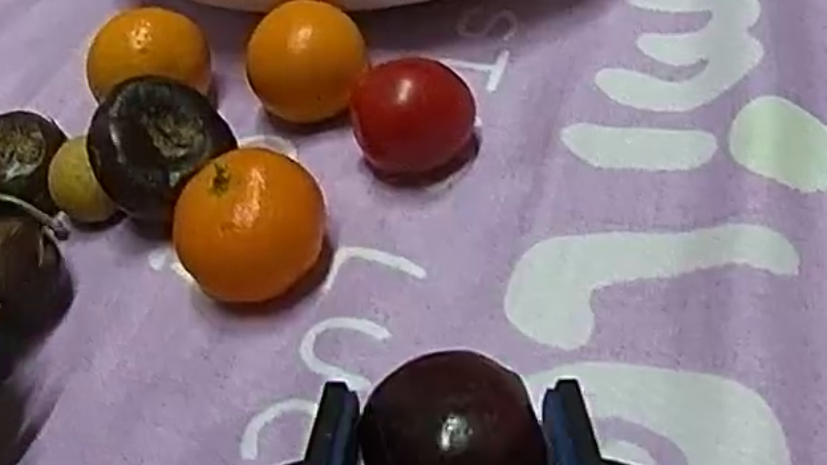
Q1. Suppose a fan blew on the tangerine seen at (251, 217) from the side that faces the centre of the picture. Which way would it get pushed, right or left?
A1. left

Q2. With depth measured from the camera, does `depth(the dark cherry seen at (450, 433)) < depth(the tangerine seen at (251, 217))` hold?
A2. yes

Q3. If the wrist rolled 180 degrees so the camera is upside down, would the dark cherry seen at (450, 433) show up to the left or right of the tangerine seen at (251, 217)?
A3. left

